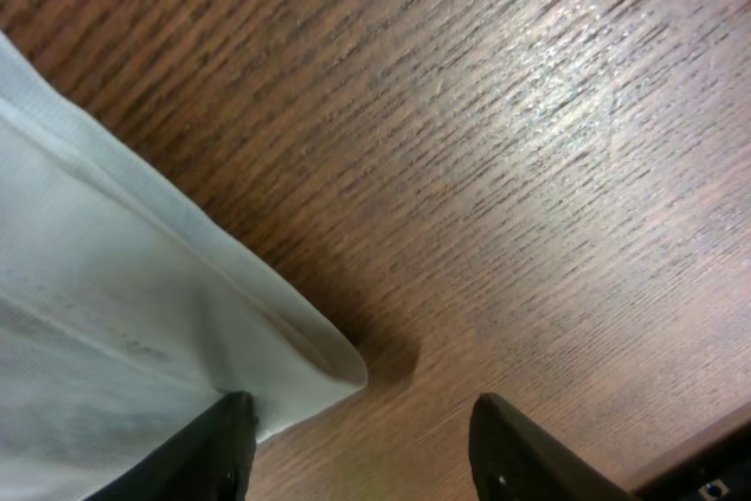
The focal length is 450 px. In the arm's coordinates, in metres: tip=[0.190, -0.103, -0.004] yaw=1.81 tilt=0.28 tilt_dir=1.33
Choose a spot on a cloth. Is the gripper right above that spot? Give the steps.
Cloth: pixel (323, 365)
Where the gripper would land: (352, 391)
Error right in the image ≈ -0.006 m
Error up in the image ≈ 0.010 m
Image right, in the arm's axes = (cos(yaw), sin(yaw)) = (cos(1.81), sin(1.81)) = (-0.237, 0.972)
Image up, in the arm's axes = (-sin(yaw), cos(yaw)) = (-0.972, -0.237)
Move = error right × image right + error up × image up = -0.006 × (-0.237, 0.972) + 0.010 × (-0.972, -0.237) = (-0.008, -0.008) m
Goal = tip + move = (0.190, -0.103) + (-0.008, -0.008) = (0.182, -0.111) m
Distance to move = √((-0.008)² + (-0.008)²) = 0.011 m
Lined up (within 0.02 m)? 0.011 < 0.02, so yes
